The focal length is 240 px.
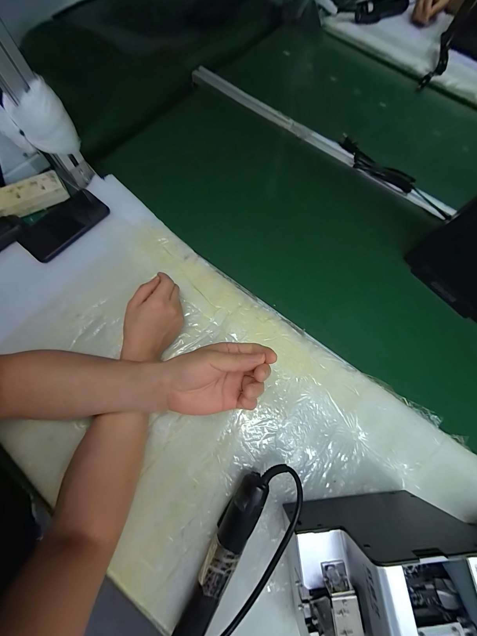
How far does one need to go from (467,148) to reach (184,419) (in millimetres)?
937

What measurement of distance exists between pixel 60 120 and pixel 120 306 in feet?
1.002

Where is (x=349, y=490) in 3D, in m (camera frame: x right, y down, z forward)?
(0.162, 0.251, 0.351)

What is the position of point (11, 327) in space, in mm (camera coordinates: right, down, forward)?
(-372, 16, 395)

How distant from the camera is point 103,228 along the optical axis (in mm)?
465

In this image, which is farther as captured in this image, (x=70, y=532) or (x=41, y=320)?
(x=41, y=320)

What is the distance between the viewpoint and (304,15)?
73.3 centimetres

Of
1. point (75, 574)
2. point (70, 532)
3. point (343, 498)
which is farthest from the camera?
point (343, 498)

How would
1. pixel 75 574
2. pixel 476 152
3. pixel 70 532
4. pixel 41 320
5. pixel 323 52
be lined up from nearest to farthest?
pixel 75 574 < pixel 70 532 < pixel 41 320 < pixel 476 152 < pixel 323 52

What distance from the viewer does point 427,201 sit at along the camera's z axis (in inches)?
21.18

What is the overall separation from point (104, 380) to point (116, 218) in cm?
33.2

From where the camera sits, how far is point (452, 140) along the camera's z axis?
62.3 centimetres

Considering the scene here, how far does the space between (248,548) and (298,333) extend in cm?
31.4

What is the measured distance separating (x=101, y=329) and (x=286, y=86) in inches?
34.77

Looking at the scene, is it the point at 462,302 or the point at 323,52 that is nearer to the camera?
the point at 462,302

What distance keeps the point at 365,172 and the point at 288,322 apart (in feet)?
1.334

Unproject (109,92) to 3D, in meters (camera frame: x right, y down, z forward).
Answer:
(-0.325, -0.568, 0.606)

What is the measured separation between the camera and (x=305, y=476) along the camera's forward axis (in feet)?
1.152

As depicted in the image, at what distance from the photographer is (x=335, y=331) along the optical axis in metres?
0.804

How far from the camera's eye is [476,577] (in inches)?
8.28

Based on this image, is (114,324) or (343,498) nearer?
(343,498)

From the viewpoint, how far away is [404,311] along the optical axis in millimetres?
713

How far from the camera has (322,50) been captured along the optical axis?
28.29 inches
